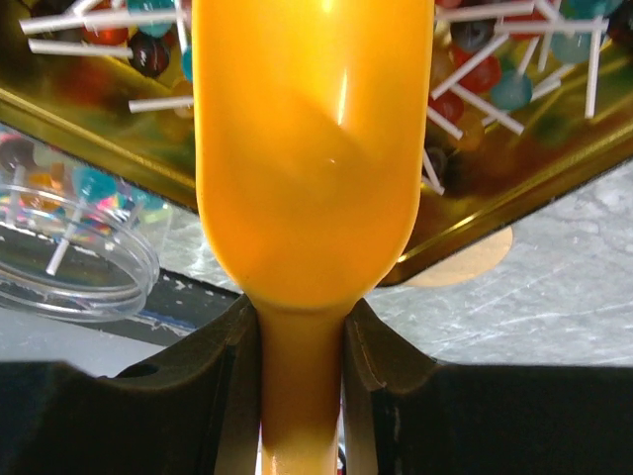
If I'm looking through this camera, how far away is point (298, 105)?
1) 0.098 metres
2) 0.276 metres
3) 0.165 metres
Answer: 1) 0.098 metres
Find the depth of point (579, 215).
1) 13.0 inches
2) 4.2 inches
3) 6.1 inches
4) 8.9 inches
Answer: 4) 8.9 inches
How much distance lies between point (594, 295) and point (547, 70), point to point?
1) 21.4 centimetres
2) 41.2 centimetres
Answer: 1) 21.4 centimetres
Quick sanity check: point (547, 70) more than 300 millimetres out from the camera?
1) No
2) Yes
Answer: 1) No
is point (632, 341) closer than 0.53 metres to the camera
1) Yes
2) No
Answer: 1) Yes
